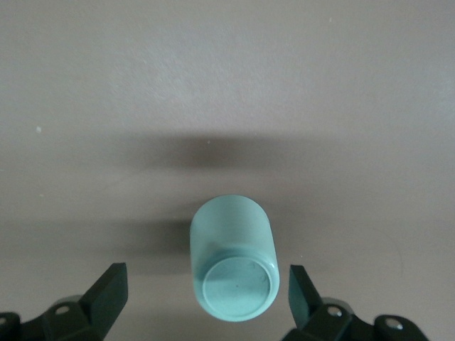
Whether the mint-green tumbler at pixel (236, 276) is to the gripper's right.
Yes
